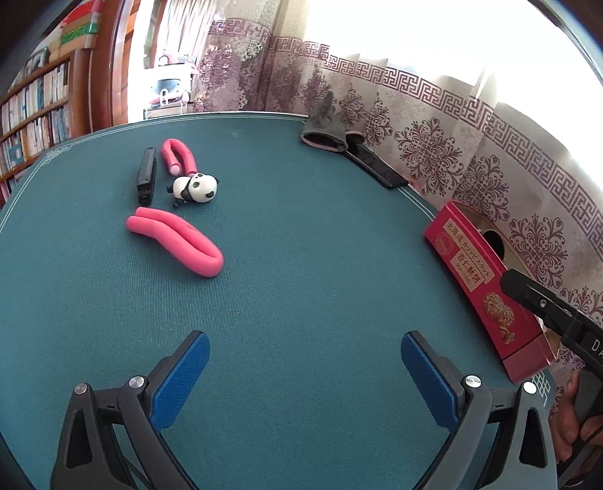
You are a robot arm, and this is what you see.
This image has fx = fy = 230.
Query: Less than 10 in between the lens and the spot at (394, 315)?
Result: yep
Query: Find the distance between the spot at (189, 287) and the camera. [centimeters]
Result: around 16.6 cm
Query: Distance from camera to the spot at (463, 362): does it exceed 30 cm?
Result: nope
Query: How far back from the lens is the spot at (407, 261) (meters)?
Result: around 0.250 m
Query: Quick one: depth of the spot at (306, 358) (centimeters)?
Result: around 15.5 cm
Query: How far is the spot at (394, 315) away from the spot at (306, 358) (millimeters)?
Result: around 93 mm
